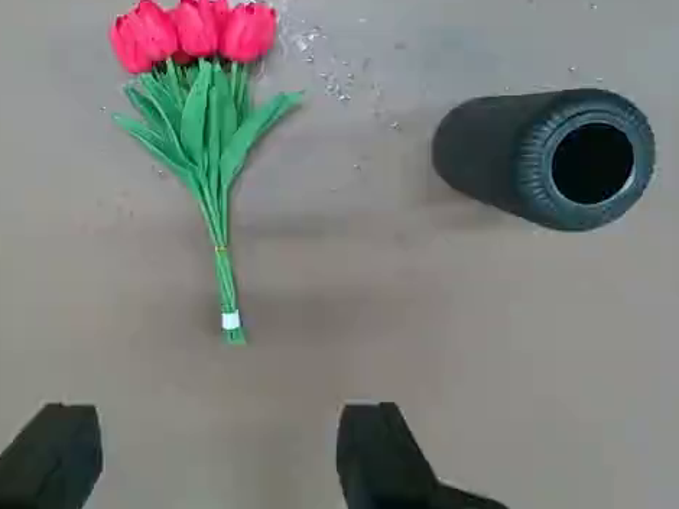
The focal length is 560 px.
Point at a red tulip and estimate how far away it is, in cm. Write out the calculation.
Position in the image: (247, 38)
Edge pixels: (241, 61), (257, 4)
Span in the image = √((257 - 241)² + (61 - 4)²) = 59 px
Physical span ≈ 5.1 cm
Depth = focal length × physical span / span in the image = 560 × 5.1 / 59 = 48.4 cm
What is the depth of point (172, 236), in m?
0.565
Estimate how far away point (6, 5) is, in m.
0.517
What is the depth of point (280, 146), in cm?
54.5
